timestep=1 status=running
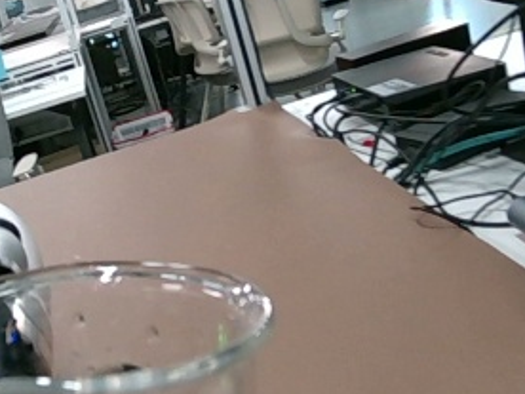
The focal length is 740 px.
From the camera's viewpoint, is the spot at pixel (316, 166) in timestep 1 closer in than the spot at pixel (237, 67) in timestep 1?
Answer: Yes.
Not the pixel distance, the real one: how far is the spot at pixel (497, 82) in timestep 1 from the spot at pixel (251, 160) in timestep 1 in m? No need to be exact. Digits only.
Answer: 0.35
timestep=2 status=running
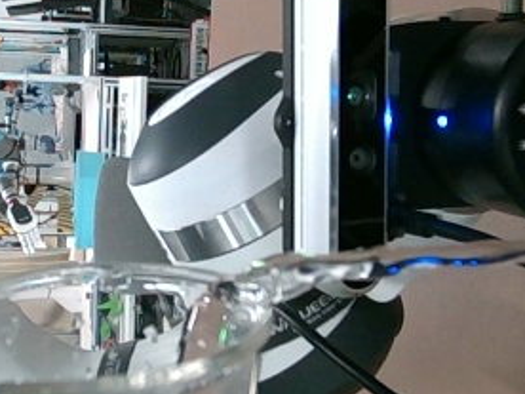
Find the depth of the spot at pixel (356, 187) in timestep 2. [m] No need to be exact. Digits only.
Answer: 0.23
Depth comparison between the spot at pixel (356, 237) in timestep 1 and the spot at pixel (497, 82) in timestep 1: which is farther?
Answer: spot at pixel (497, 82) in timestep 1
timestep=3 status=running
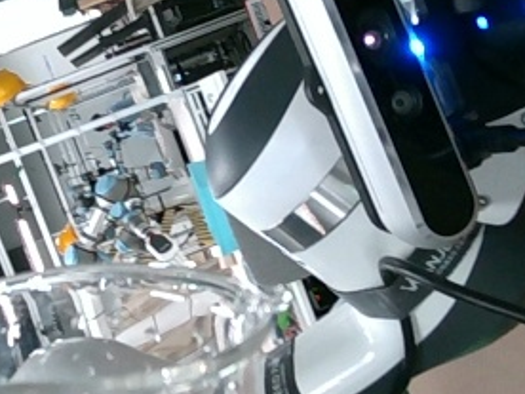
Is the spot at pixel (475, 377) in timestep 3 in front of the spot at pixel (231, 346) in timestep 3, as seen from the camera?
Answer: No.
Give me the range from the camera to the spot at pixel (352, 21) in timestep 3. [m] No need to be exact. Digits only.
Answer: 0.19
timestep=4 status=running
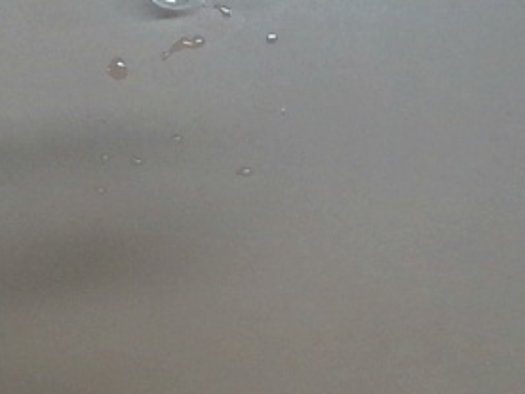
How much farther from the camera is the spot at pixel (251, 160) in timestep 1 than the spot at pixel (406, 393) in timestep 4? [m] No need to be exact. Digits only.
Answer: 0.40
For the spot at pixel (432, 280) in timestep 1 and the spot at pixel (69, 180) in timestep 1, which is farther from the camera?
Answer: spot at pixel (69, 180) in timestep 1
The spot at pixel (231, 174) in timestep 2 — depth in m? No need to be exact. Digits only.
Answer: 0.30
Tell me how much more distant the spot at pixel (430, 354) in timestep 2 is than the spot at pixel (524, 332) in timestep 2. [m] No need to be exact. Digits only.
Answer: 0.10
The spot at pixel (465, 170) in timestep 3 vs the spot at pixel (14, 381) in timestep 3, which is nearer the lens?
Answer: spot at pixel (14, 381) in timestep 3
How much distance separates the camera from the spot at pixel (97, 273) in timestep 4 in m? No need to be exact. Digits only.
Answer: 0.63
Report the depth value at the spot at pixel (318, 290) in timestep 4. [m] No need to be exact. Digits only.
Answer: 0.65
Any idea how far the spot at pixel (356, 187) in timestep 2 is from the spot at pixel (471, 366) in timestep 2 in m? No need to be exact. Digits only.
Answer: 0.35
